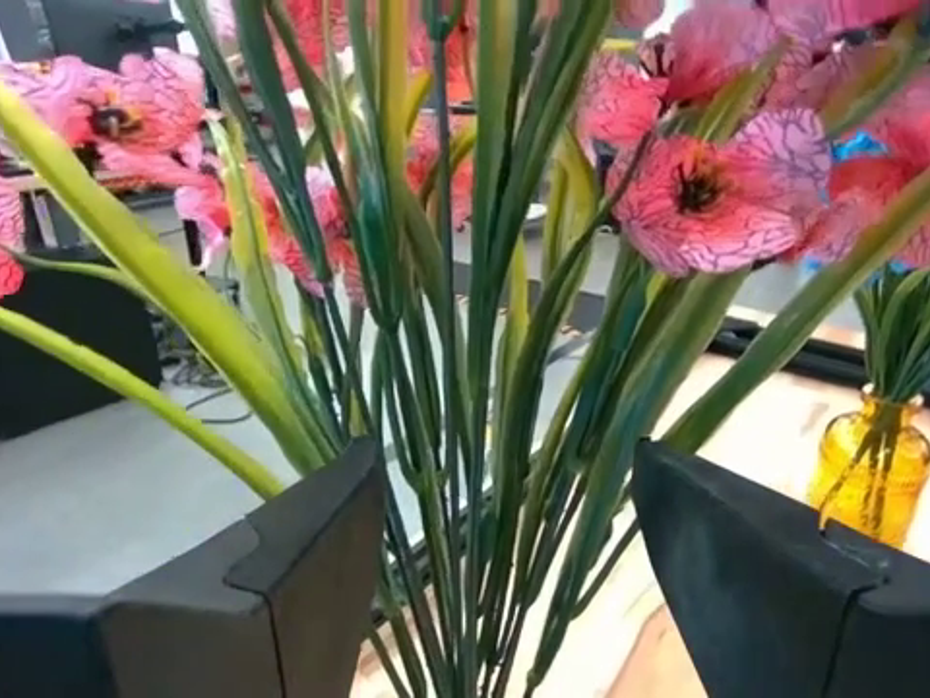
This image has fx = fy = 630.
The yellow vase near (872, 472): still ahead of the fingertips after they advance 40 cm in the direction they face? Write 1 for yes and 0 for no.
0

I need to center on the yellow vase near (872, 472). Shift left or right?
Right

